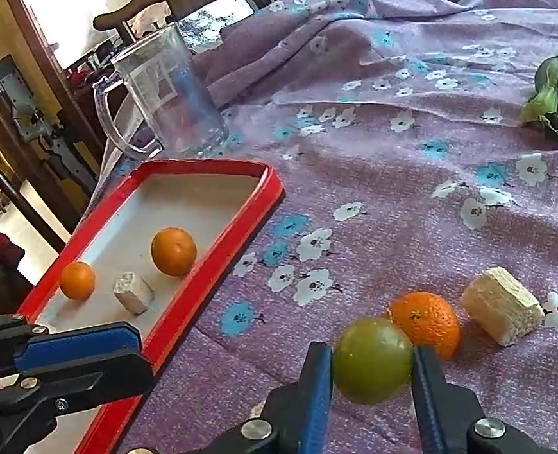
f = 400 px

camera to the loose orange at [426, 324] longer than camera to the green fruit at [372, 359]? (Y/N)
Y.

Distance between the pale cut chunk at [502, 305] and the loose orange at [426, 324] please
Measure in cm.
3.6 centimetres.

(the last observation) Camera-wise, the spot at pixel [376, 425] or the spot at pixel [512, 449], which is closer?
The spot at pixel [512, 449].

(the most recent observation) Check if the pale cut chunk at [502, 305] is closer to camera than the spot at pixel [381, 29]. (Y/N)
Y.

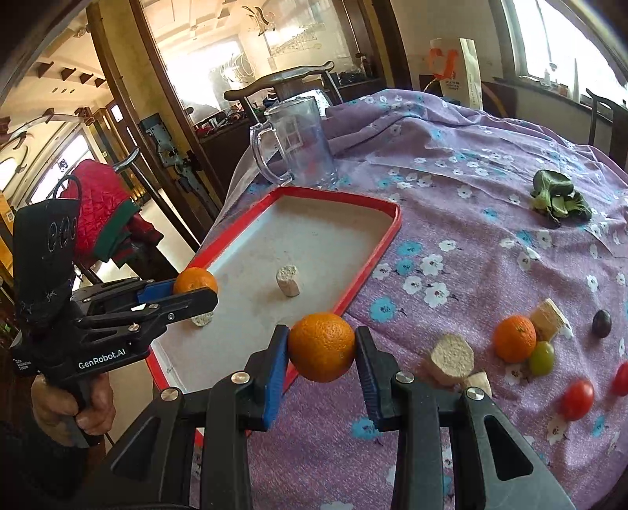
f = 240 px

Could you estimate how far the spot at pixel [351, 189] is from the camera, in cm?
35.2 centimetres.

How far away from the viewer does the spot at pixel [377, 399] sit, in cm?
6.6 centimetres.

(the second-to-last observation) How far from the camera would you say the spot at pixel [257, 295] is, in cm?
25.1 centimetres.

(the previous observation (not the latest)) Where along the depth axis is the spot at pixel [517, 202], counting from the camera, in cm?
21.0 centimetres.

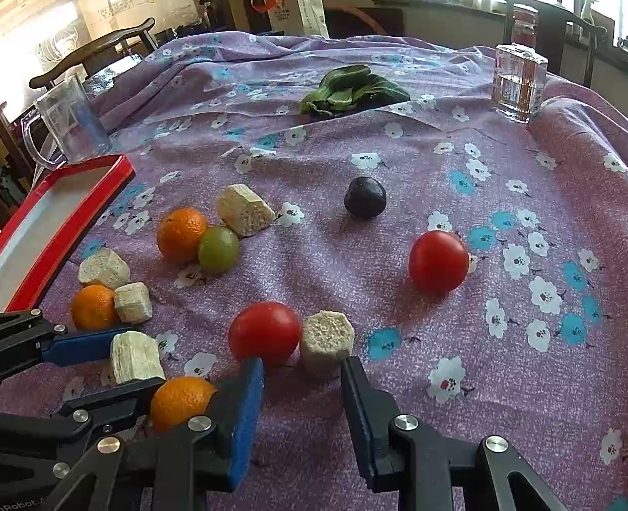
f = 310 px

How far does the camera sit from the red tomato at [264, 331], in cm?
12.6 centimetres.

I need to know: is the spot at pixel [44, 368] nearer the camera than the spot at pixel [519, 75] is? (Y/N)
Y.

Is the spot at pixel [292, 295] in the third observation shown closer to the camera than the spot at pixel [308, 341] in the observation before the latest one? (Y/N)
N.

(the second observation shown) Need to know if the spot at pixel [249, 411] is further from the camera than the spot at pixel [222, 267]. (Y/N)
N.

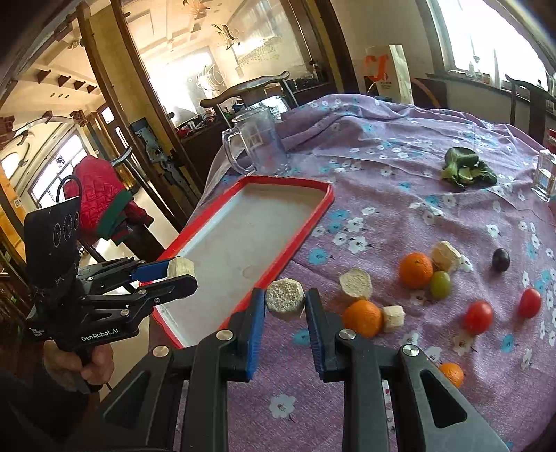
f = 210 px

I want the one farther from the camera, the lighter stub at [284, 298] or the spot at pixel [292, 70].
The spot at pixel [292, 70].

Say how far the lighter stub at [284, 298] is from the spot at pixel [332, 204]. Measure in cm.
23.8 centimetres.

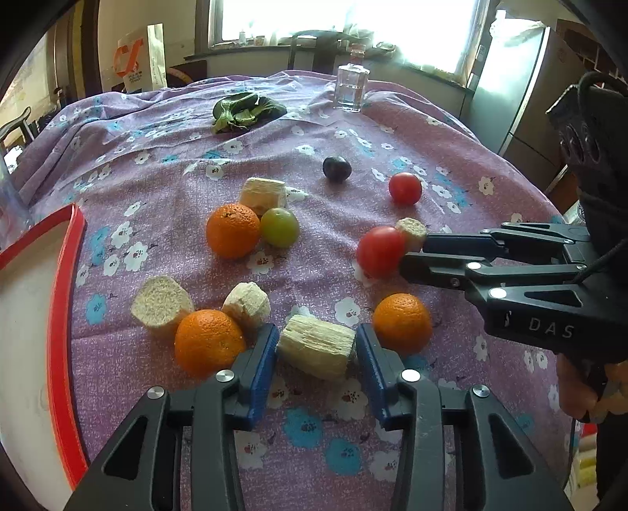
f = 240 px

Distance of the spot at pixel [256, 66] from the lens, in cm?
103.6 centimetres.

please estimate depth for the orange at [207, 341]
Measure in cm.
9.4 centimetres.

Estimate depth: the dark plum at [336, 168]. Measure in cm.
20.9 centimetres.

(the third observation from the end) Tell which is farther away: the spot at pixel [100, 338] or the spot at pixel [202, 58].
The spot at pixel [202, 58].

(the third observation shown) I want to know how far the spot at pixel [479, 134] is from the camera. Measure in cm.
25.6 centimetres.

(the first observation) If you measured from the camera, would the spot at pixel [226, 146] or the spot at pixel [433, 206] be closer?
The spot at pixel [433, 206].

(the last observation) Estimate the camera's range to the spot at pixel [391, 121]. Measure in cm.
33.8 centimetres.

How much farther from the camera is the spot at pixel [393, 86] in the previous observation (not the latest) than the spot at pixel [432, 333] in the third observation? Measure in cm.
42.4 centimetres.

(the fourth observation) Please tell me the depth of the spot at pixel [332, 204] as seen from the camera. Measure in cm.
32.5 centimetres.

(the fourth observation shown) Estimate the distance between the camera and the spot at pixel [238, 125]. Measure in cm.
36.7 centimetres.

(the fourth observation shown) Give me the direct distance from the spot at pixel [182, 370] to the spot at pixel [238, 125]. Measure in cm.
40.9 centimetres.

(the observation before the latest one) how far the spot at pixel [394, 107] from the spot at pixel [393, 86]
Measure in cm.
15.0 centimetres.

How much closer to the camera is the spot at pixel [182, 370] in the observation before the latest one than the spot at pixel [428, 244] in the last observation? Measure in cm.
9.2 centimetres.

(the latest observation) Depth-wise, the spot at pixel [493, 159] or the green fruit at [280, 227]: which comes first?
The green fruit at [280, 227].

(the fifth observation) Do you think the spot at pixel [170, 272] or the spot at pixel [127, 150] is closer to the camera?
The spot at pixel [170, 272].

